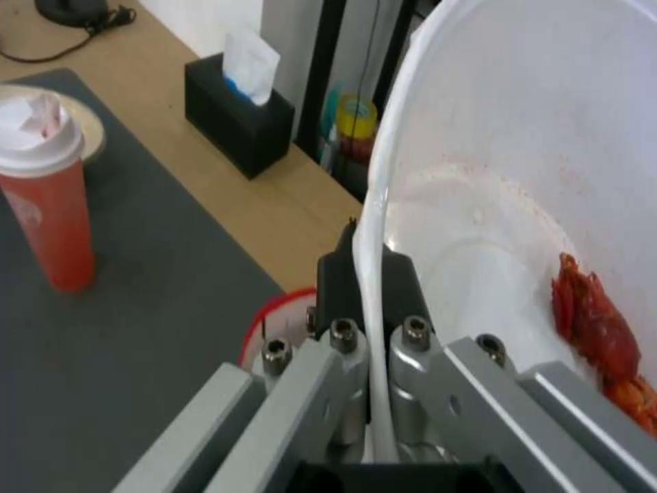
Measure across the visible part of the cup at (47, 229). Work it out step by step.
Physical size: about 18.4 cm
Opposite edges: (38, 128), (52, 286)
Apparent size = sqrt((52 - 38)^2 + (286 - 128)^2) = 159 px
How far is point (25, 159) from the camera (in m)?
0.332
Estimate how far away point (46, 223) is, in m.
0.378
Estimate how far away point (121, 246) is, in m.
0.524
